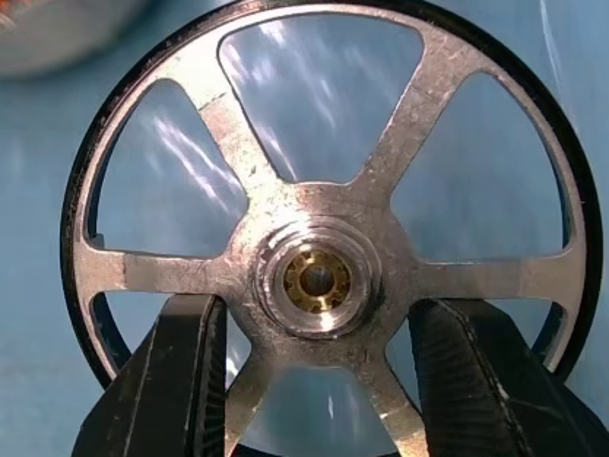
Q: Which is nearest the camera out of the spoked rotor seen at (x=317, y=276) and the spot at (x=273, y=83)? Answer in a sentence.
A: Weighing the spoked rotor seen at (x=317, y=276) against the spot at (x=273, y=83) for camera distance, the nearer is the spoked rotor seen at (x=317, y=276).
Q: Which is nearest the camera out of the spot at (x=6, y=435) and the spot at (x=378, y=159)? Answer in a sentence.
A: Weighing the spot at (x=6, y=435) against the spot at (x=378, y=159) for camera distance, the nearer is the spot at (x=378, y=159).
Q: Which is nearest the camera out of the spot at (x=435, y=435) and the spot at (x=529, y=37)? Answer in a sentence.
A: Weighing the spot at (x=435, y=435) against the spot at (x=529, y=37) for camera distance, the nearer is the spot at (x=435, y=435).
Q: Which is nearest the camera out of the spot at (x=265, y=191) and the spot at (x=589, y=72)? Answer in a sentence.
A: Weighing the spot at (x=265, y=191) against the spot at (x=589, y=72) for camera distance, the nearer is the spot at (x=265, y=191).
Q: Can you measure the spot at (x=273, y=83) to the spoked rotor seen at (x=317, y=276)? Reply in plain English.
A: Straight-line distance, the spot at (x=273, y=83) to the spoked rotor seen at (x=317, y=276): 3.0 in.
